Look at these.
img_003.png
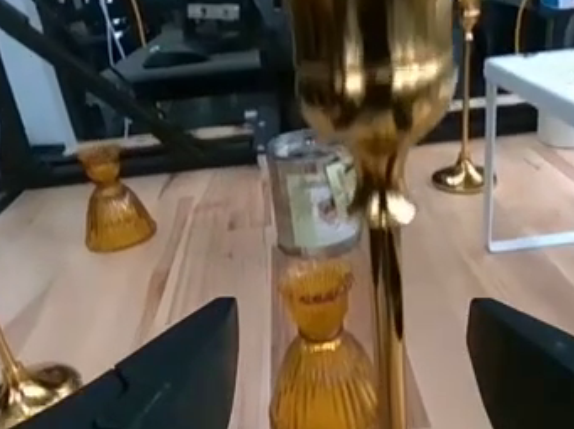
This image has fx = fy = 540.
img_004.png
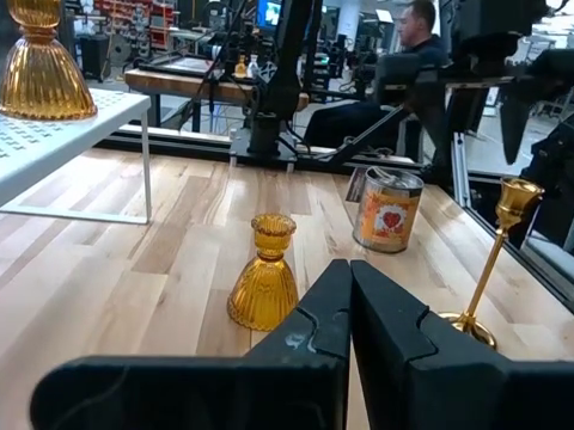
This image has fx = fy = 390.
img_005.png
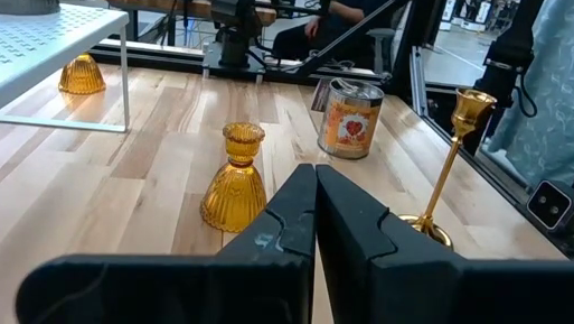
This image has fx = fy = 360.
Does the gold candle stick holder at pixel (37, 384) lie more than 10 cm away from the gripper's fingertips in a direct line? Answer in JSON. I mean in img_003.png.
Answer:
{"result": true}
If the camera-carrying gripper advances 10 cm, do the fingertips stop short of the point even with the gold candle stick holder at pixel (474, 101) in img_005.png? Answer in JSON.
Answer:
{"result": true}
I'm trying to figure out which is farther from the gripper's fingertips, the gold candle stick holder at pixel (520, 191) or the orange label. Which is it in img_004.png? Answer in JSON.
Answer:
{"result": "orange label"}
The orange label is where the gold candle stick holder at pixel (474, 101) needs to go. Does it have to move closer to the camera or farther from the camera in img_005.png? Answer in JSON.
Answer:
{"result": "farther"}
